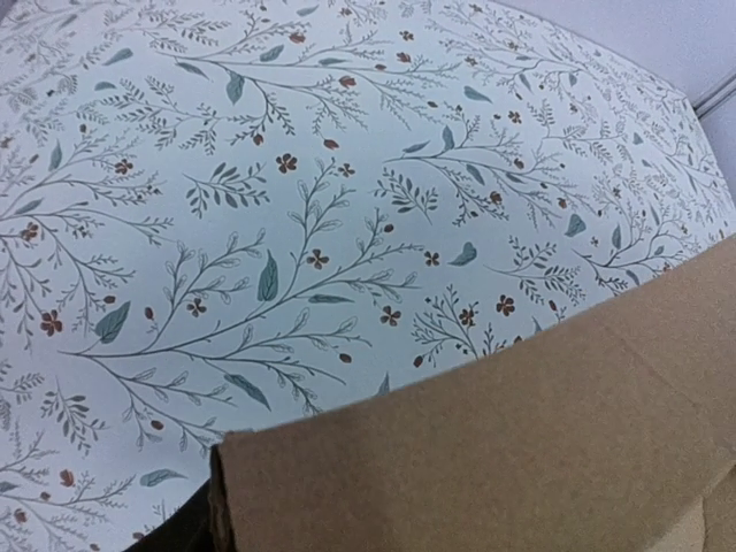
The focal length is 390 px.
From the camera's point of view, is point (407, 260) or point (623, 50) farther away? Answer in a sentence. That would be point (623, 50).
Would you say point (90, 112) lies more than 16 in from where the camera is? No
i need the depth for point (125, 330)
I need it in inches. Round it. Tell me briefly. Estimated at 9 in.
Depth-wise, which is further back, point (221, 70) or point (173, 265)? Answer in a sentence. Point (221, 70) is deeper.
